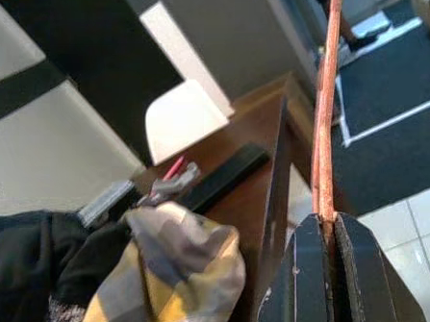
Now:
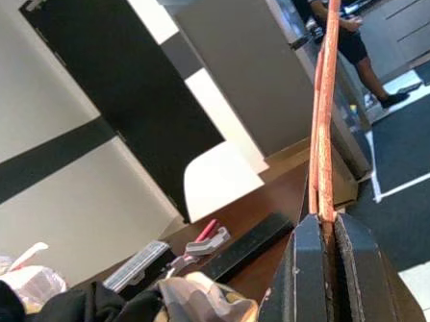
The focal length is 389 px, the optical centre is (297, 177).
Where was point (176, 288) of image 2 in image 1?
[146, 219]
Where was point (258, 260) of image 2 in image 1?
[233, 193]
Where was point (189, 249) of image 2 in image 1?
[157, 187]
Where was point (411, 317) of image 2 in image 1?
on the gripper
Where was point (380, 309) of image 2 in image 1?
on the gripper
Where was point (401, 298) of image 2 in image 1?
on the gripper
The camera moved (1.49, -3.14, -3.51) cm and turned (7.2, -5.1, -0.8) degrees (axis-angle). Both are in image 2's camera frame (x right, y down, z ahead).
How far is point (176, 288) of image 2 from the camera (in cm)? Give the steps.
In image 1: (146, 219)
Lens distortion: small
With the camera's turn undone = (146, 219) rotated by (-7.2, 5.1, 0.8) degrees = (181, 265)
Parallax in y = 265 − 288 = -23 px
Pixels from centre = 265 − 177 = 88 px
Depth = (focal length × move down − pixels from centre × move ahead) / parallax = (389 × (-3.14) − 88 × (-3.51)) / (-23) = (-1221.46 − (-308.88)) / (-23) = -912.58 / (-23) = 39.7 cm
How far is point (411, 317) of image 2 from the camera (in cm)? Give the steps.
In image 1: it moves with the camera, so can't triangulate
Depth by eye ≈ 7.3 cm
